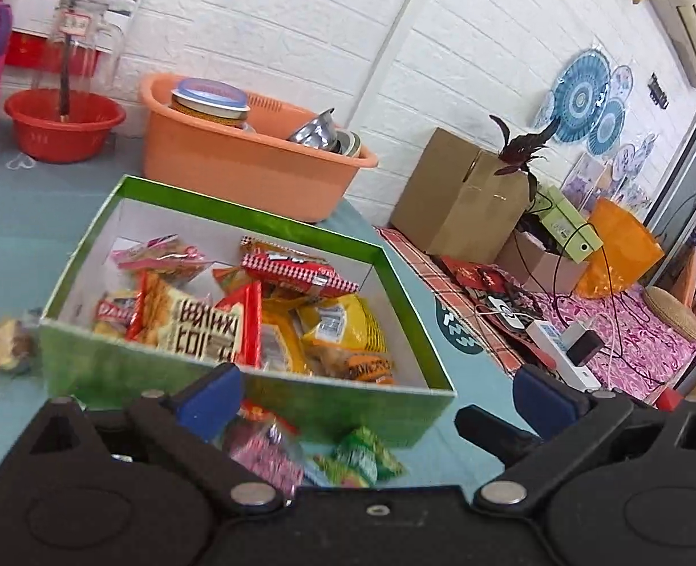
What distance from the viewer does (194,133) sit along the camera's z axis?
418mm

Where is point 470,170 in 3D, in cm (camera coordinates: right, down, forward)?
(24.1, -22.3, 79.7)

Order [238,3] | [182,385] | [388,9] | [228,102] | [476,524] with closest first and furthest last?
1. [476,524]
2. [182,385]
3. [228,102]
4. [238,3]
5. [388,9]

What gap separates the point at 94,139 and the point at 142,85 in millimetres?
92

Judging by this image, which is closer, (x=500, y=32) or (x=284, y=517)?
(x=284, y=517)

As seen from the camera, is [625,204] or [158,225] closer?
[158,225]

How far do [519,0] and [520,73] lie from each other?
7.36 inches

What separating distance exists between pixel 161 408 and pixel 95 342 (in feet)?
0.457

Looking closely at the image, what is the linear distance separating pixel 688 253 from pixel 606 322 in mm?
1876

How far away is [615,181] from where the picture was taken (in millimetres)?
1367

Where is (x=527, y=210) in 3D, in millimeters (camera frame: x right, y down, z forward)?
(462, -186, 1016)

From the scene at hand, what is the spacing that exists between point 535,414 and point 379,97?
76.6 cm

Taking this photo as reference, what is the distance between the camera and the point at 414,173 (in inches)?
36.13

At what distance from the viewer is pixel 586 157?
1.191 meters

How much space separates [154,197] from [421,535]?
1.252 ft

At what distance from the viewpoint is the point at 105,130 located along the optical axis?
46.6 centimetres

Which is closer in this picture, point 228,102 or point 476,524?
point 476,524

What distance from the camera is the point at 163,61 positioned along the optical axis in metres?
0.550

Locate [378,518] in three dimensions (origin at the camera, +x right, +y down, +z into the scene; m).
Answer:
(0.004, 0.034, 0.055)

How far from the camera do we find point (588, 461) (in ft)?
0.217

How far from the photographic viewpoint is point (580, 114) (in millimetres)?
1050

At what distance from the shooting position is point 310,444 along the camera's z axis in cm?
28.1

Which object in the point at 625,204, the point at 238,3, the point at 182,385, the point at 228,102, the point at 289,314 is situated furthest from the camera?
the point at 625,204
